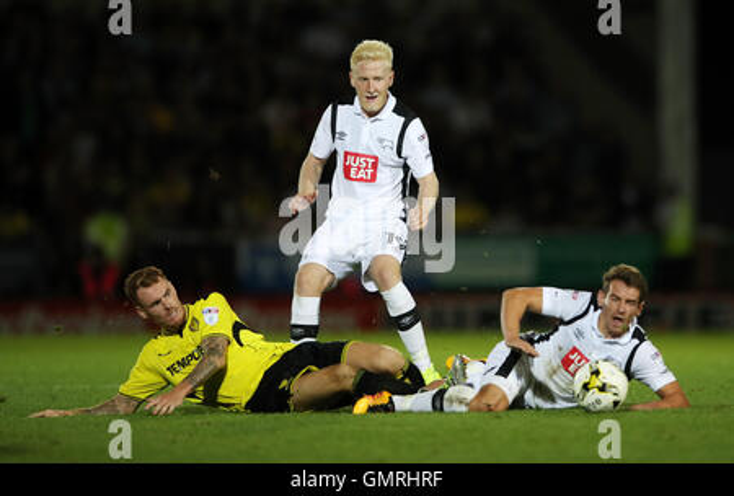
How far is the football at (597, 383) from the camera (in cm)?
1360.2
